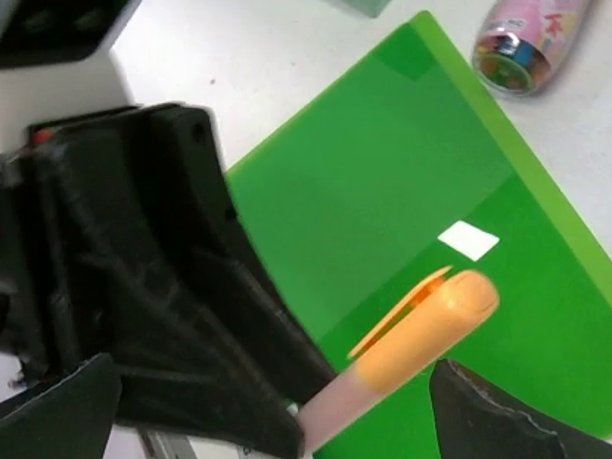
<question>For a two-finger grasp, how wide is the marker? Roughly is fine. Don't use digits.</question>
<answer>Fourteen millimetres</answer>
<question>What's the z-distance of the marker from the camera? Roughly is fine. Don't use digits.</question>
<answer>One hundred fifty-three millimetres</answer>
